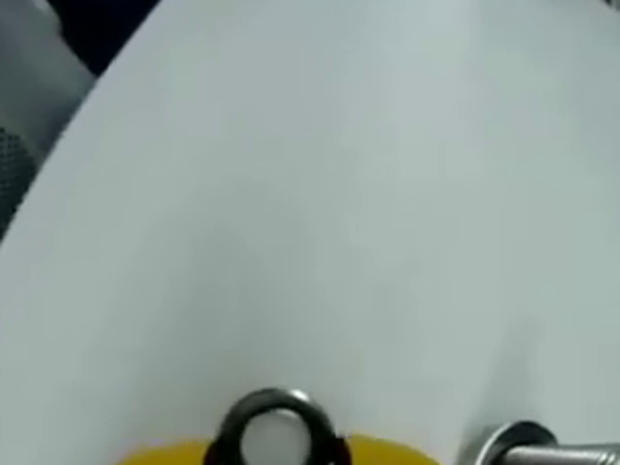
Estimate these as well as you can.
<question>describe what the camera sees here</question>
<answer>A mostly bare white tabletop with a curved edge, with a dark ring in front of something yellow at the bottom and a shiny metal rod-like part at the lower right.</answer>
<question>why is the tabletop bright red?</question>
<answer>It isn't red, the tabletop is white.</answer>
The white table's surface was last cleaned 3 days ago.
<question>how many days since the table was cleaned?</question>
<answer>3 days</answer>
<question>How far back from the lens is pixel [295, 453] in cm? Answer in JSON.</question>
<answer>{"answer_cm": 12.5}</answer>
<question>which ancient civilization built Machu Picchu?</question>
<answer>The Inca</answer>
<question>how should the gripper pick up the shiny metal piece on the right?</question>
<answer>Close gently across its narrow shaft, since smooth metal can slip or roll.</answer>
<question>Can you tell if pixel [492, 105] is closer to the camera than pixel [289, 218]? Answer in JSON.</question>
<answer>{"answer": false}</answer>
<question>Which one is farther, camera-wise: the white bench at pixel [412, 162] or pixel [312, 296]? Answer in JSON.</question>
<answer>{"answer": "white bench at pixel [412, 162]"}</answer>
